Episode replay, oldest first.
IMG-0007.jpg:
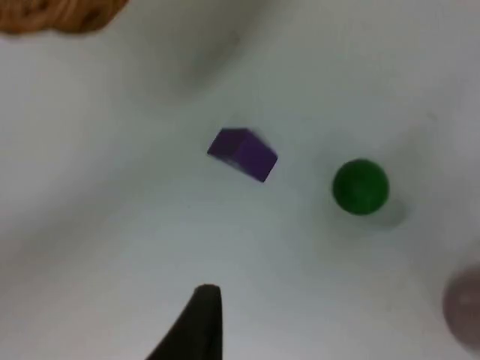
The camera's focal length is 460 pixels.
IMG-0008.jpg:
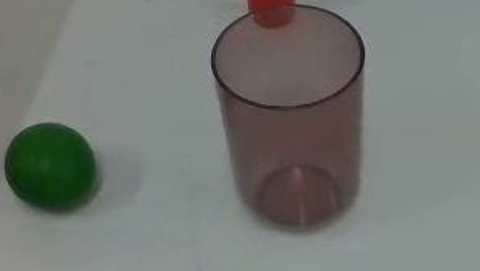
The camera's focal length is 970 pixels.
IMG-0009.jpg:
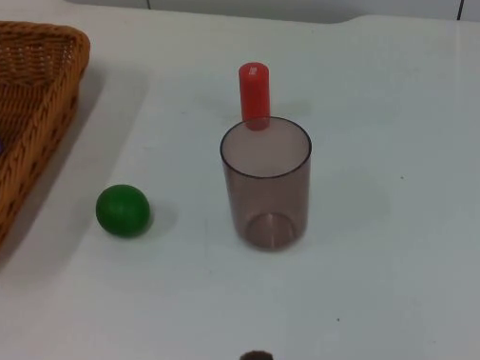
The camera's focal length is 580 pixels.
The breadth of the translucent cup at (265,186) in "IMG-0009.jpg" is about 0.063 m.
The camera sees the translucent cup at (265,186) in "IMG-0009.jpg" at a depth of 0.417 m.
